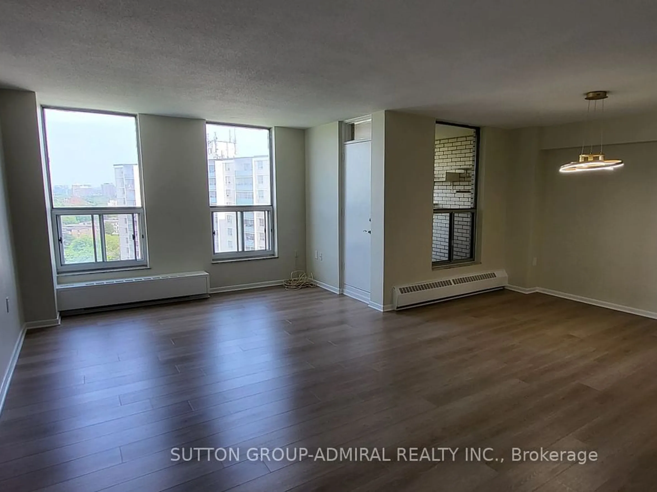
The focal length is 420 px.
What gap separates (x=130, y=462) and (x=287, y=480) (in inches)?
33.1

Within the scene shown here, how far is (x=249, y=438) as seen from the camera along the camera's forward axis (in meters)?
2.48

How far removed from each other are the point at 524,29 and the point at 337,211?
3.79m

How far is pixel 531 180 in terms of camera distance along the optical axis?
552 cm

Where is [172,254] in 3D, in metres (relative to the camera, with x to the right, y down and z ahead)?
(-1.94, 0.11, 5.75)

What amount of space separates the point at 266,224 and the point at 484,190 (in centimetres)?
319

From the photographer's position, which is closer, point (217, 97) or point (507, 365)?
point (507, 365)

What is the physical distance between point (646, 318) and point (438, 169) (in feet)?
11.4

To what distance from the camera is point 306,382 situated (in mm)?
3146

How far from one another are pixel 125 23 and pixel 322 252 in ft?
13.7

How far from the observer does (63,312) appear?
5.06 metres

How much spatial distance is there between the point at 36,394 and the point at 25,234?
1975 mm

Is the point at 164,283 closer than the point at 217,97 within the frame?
No

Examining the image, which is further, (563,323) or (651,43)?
(563,323)

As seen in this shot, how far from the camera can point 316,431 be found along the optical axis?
2.50m

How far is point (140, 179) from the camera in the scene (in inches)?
217

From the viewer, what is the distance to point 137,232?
563 centimetres

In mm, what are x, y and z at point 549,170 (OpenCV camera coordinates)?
(3077, -1045, 5476)

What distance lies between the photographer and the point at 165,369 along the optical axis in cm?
349

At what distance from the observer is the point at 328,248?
609 centimetres

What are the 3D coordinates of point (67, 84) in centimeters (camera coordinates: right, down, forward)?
(-220, -139, 398)

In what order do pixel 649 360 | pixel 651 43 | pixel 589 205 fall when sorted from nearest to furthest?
pixel 651 43
pixel 649 360
pixel 589 205

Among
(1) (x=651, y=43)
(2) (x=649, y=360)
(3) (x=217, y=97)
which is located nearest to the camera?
(1) (x=651, y=43)
